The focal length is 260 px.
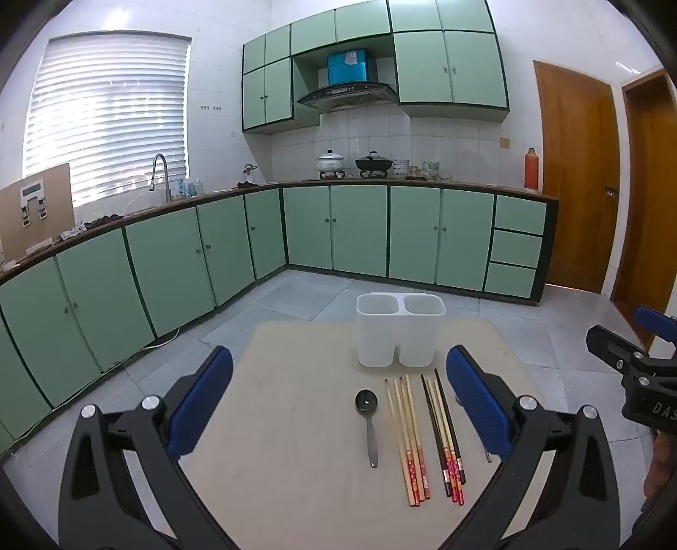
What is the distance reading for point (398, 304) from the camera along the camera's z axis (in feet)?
1.43

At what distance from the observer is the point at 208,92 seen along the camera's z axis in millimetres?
1683

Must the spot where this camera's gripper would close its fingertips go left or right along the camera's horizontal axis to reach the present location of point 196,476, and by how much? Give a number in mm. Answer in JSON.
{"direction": "left", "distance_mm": 198}

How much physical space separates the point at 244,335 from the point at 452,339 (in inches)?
47.95

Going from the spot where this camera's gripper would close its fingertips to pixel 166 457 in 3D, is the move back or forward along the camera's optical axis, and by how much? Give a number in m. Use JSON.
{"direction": "back", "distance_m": 0.085}

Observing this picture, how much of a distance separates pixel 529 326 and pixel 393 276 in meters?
1.07

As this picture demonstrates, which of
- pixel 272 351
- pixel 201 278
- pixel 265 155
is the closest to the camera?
pixel 272 351

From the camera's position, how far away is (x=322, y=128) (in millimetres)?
2285

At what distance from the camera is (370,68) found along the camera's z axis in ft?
5.49

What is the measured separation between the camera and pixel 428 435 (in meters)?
0.31

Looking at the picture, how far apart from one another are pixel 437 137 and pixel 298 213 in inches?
53.72

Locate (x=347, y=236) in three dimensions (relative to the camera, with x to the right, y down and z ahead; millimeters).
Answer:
(61, -320, 1998)

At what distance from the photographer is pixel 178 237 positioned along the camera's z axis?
1.30 m

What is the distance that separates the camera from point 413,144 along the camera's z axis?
1980 millimetres

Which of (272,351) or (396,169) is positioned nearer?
(272,351)

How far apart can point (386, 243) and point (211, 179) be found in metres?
1.61

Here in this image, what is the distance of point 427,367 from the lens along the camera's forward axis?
1.483ft

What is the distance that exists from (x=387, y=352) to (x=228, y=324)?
4.423 feet

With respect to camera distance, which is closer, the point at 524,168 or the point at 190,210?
the point at 190,210

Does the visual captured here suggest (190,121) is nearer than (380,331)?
No

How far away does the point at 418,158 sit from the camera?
2011 millimetres

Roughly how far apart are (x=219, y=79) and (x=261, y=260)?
5.964 feet

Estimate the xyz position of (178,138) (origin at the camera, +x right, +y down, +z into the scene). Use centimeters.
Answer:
(-131.2, -113.7, 159.5)

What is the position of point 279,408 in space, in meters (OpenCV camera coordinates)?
(-0.098, 0.213, 0.377)

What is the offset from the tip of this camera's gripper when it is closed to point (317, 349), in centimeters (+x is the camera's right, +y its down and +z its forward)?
(-4.6, 11.4, 39.3)

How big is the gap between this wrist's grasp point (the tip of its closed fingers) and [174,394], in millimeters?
83

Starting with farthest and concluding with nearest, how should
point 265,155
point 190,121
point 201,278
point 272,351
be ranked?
point 265,155 > point 190,121 > point 201,278 > point 272,351
